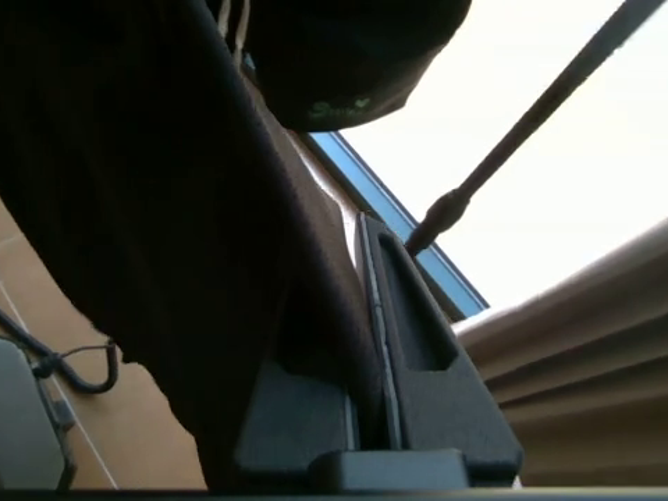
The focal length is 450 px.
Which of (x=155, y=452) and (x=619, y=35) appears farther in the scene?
(x=155, y=452)

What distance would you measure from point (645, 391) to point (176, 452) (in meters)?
0.937

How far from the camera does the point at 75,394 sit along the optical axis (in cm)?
99.2

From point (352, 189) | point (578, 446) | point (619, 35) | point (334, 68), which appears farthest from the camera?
point (352, 189)

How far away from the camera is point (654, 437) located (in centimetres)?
77.7

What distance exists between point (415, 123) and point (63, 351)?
3.824 feet

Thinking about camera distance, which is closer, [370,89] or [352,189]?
[370,89]

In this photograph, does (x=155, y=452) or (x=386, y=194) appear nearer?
(x=155, y=452)

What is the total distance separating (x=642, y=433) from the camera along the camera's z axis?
2.611ft

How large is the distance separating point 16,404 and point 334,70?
75.4cm

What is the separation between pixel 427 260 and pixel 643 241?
29.45 inches

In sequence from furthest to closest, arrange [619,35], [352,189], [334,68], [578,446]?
[352,189]
[578,446]
[334,68]
[619,35]

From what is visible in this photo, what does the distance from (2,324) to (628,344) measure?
4.252 ft

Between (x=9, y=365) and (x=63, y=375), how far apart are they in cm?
25.4

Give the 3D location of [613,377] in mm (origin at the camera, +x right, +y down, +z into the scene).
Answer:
(486, 222, 790)

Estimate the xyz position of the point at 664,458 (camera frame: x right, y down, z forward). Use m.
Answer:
(0.564, 0.355, 0.775)

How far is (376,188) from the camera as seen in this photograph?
1497 mm

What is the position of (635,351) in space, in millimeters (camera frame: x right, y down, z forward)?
(490, 164, 739)

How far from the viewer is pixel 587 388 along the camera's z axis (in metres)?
0.836

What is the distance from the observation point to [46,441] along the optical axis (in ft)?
2.369

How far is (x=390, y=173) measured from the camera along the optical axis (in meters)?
1.537

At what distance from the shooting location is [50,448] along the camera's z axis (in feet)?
2.357

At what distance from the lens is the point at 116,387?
1.023 meters
